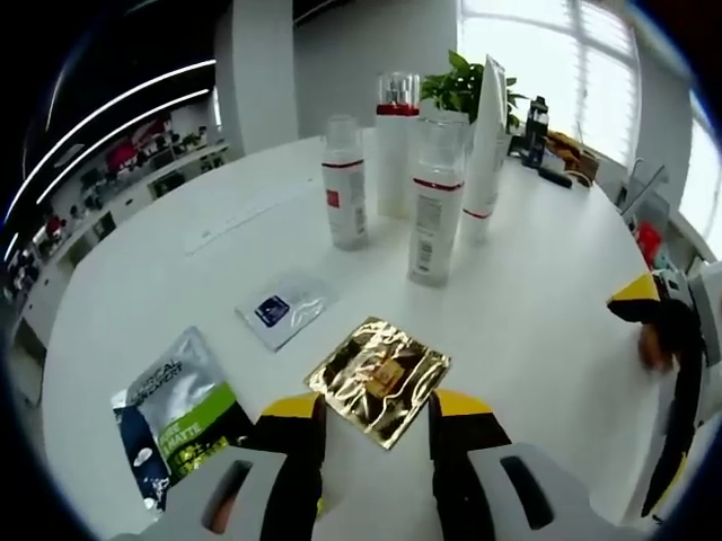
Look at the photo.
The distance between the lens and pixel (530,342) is 5.6in.
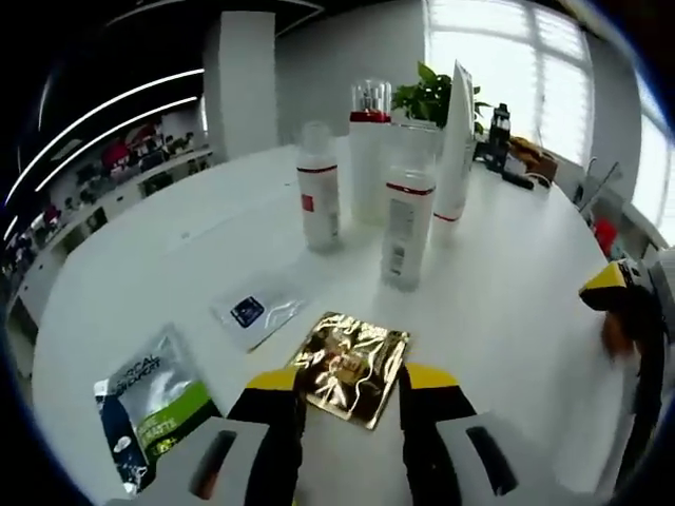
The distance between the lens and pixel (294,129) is 105.9in.
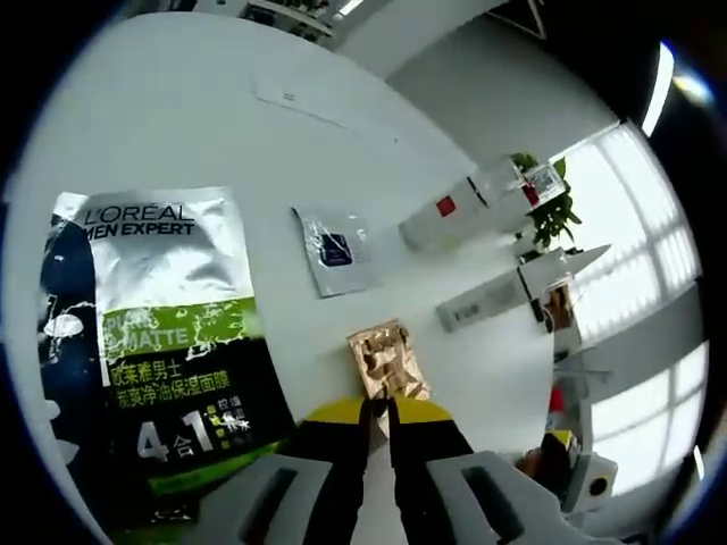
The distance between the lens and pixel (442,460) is 2.2in.
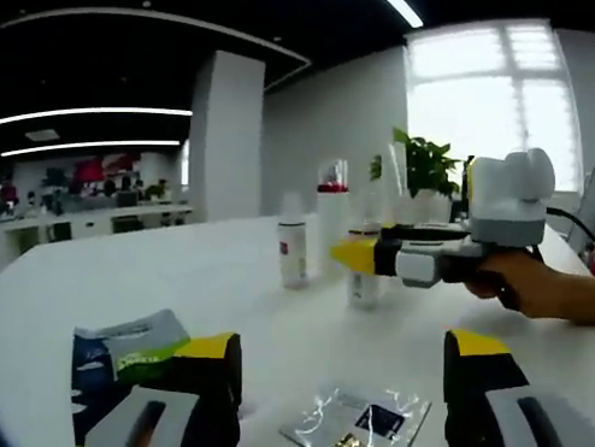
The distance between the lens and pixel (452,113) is 71.8in.
